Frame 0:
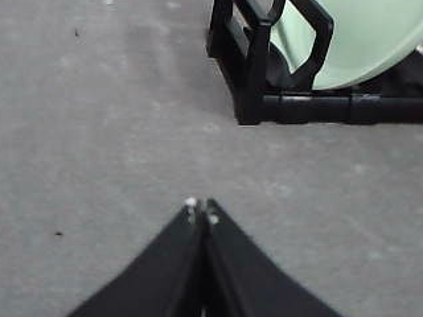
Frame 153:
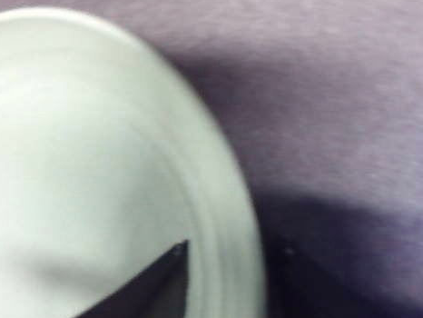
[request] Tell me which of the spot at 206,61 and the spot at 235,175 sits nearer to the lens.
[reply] the spot at 235,175
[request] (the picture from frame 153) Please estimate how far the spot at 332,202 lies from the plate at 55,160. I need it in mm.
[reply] 106 millimetres
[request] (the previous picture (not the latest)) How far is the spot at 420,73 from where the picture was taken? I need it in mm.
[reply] 493 millimetres
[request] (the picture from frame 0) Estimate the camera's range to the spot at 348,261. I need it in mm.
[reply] 326 millimetres
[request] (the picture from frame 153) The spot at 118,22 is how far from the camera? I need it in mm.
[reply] 171 millimetres
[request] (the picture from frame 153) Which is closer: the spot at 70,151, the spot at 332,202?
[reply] the spot at 332,202
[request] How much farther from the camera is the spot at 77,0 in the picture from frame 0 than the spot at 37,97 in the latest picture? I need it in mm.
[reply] 383 millimetres
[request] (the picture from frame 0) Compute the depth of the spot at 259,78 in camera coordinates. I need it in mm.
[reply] 407 millimetres
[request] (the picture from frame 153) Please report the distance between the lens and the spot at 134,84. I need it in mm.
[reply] 148 millimetres
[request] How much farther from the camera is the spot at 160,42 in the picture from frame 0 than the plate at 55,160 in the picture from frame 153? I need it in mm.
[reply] 342 millimetres
